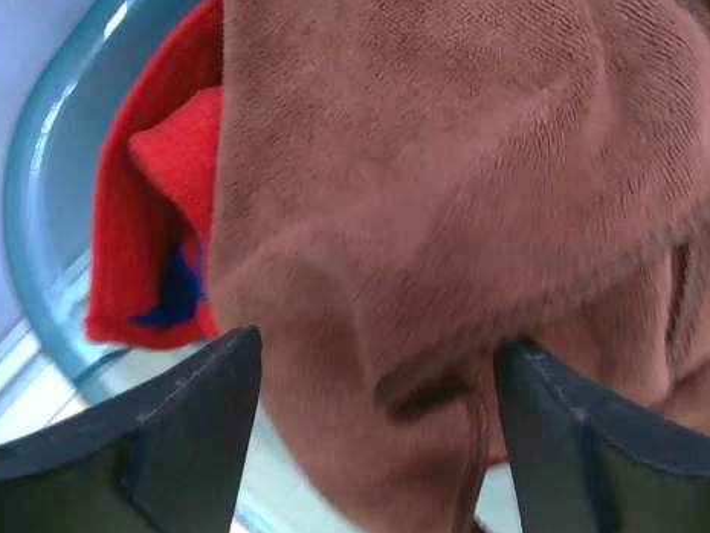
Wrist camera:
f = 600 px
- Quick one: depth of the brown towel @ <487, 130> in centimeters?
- I'd say 14.2 cm.
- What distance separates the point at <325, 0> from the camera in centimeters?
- It's 17.6 cm away.
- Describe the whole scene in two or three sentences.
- A soft brown towel lies in loose folds across most of the view, with a bright red cloth that has a blue patch beside it on the left. Both seem to be in a pale blue-green container whose rim shows on the left. Two dark, blurry gripper fingers reach in from the bottom corners.
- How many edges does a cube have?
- Twelve edges
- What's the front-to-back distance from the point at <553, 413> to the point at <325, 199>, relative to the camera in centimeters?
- Depth difference is 7.7 cm.
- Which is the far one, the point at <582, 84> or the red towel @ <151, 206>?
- the red towel @ <151, 206>
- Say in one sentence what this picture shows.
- A close-up from a gripper's camera shows a brown towel and a red cloth in a bluish container, with the dark gripper fingers at the bottom.
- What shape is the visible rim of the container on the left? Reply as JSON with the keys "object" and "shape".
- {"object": "container rim", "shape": "curved"}
